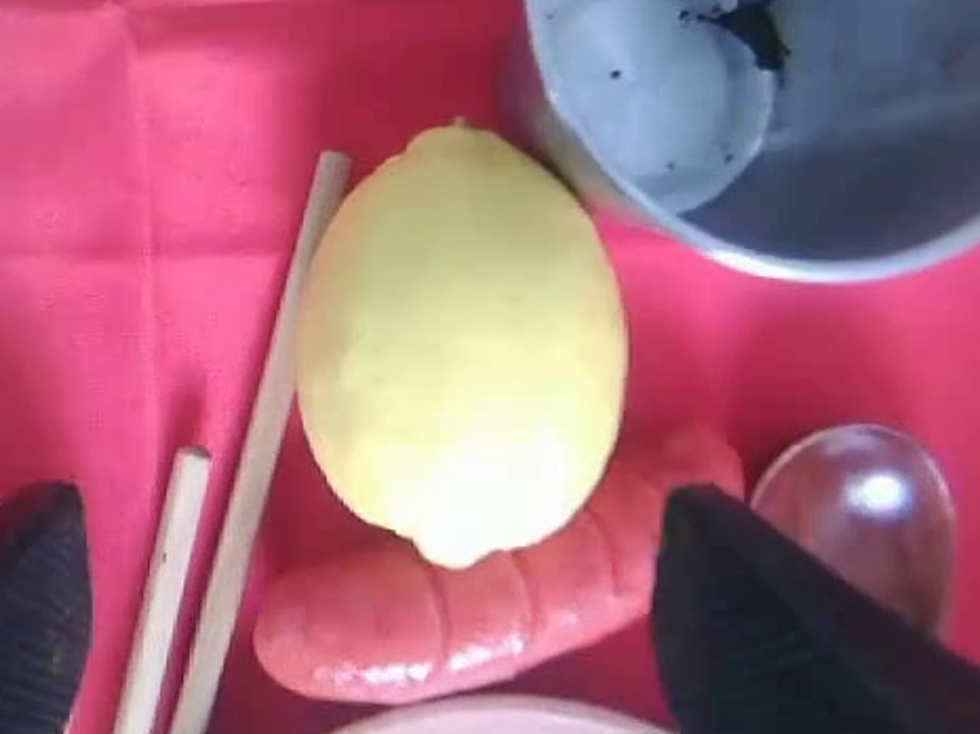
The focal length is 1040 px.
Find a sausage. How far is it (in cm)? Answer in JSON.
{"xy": [479, 614], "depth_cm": 18.1}
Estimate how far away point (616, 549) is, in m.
0.19
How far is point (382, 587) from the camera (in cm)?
18.4
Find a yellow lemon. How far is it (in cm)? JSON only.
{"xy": [462, 342], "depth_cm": 15.7}
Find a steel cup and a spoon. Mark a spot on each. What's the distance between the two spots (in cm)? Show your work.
Steel cup: at (795, 39), depth ≈ 20.1 cm
Spoon: at (856, 511), depth ≈ 20.7 cm
Gap across the image ≈ 9.3 cm
Depth gap = 20.7 − 20.1 = 0.6 cm
Straight-line distance = √(gap across the image² + depth gap²) = √(9.3² + 0.6²) = 9.3 cm
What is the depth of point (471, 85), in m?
0.21
